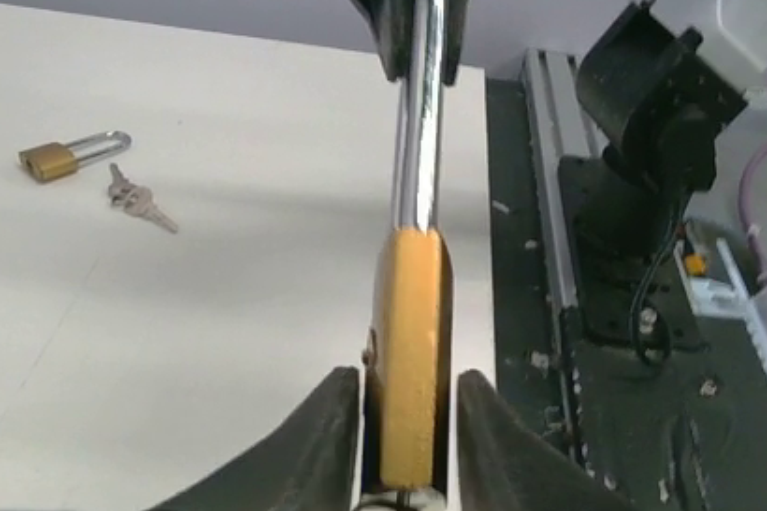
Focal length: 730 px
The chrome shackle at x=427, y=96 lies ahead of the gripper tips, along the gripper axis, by 0.058 meters.
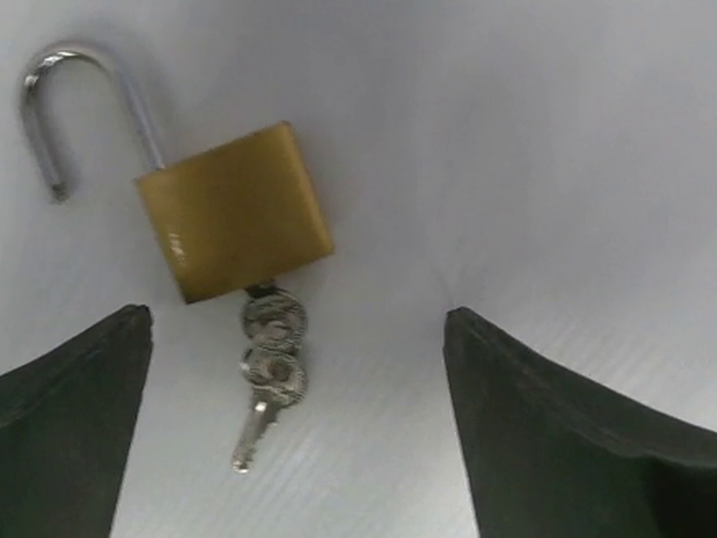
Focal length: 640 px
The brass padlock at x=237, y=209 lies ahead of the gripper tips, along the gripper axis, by 0.011 meters.
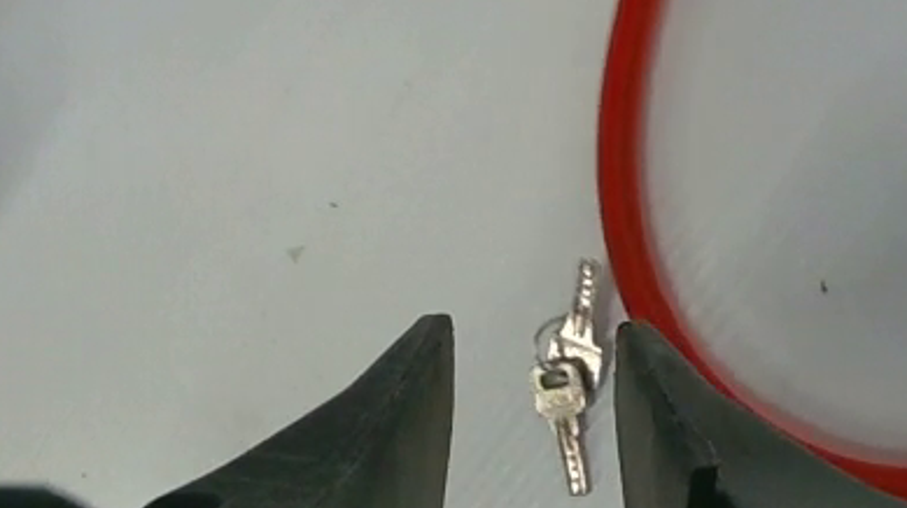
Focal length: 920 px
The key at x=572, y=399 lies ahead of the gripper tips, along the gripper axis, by 0.054 meters.
